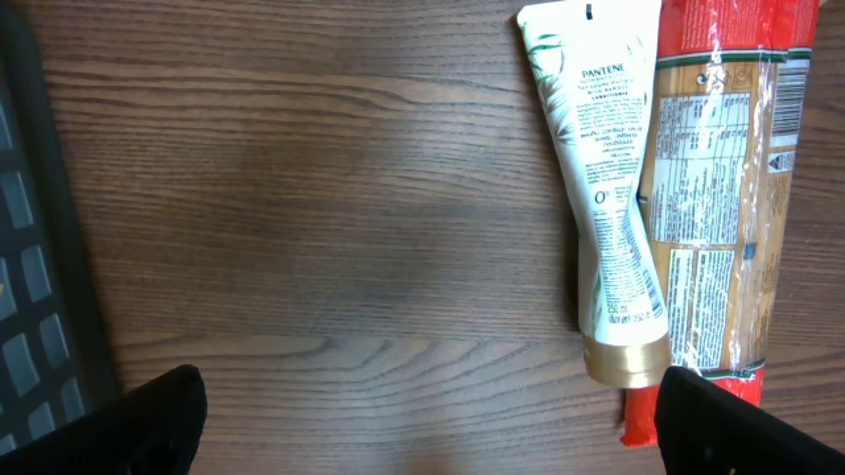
Measured at the fingertips, my distance to the long package @ (734, 44) is 24 cm.
For the fingers to line up with the white Pantene tube @ (590, 38), the hand should shift 9 cm right.
Measured left/right from the fingertips, the printed barcode @ (790, 86) sits 19 cm right.
